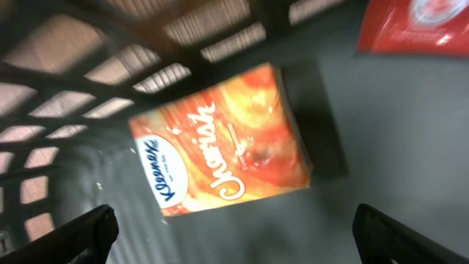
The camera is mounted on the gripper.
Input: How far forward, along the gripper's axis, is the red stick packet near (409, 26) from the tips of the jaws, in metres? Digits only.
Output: 0.020
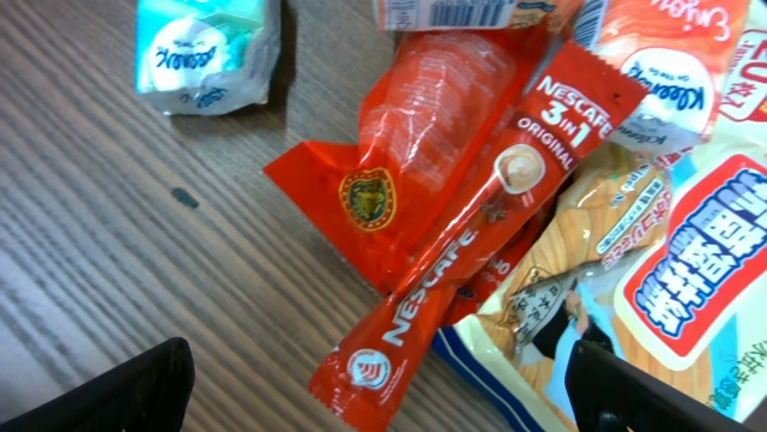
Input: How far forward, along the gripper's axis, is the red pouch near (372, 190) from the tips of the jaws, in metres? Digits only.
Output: 0.070
